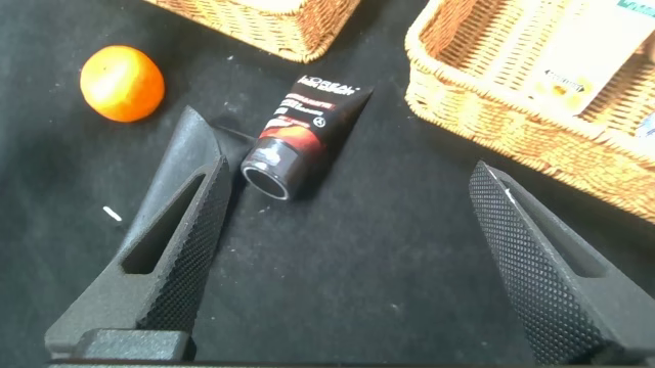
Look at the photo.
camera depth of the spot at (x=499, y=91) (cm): 20.3
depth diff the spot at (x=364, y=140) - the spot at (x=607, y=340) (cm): 22.7
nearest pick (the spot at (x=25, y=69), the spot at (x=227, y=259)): spot at (x=227, y=259)
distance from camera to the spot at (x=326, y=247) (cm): 26.5
